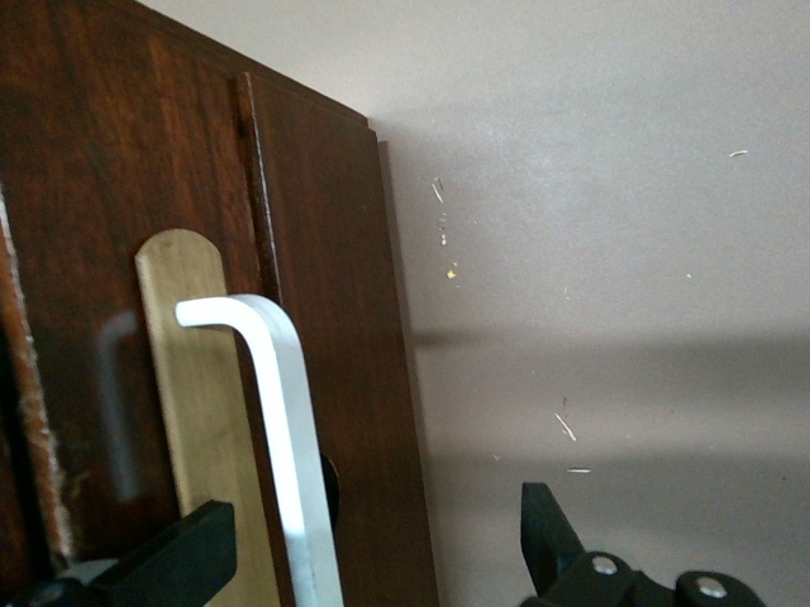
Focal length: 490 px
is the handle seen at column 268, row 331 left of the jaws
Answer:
yes
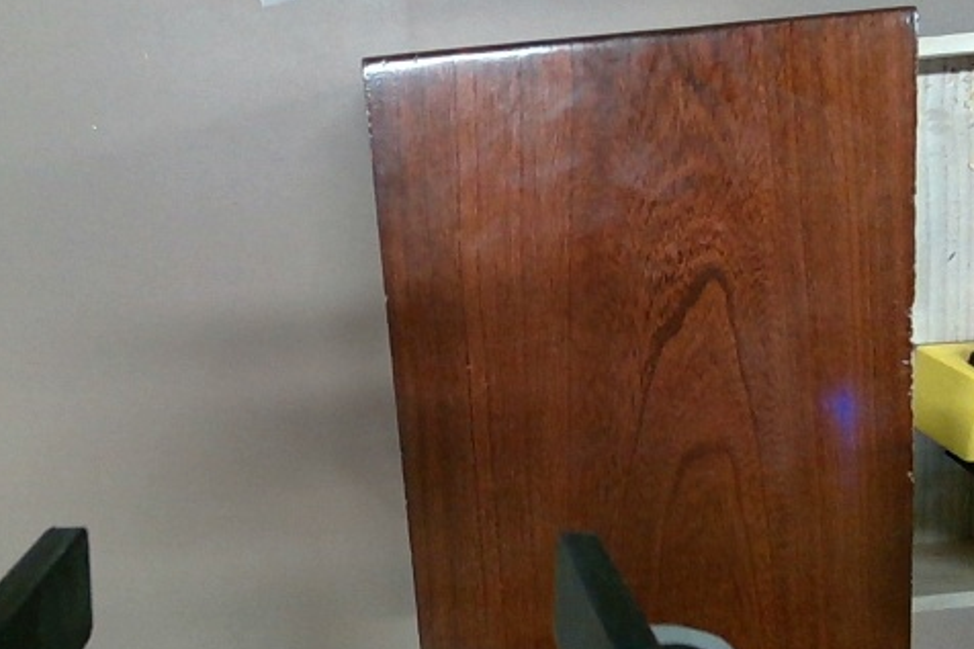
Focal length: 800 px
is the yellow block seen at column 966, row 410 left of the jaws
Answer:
no
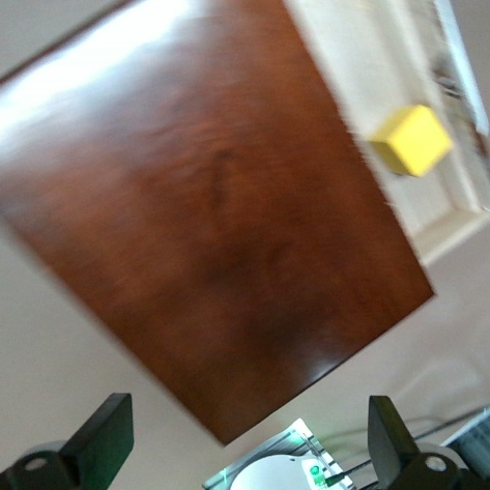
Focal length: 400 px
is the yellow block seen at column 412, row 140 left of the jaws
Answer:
no
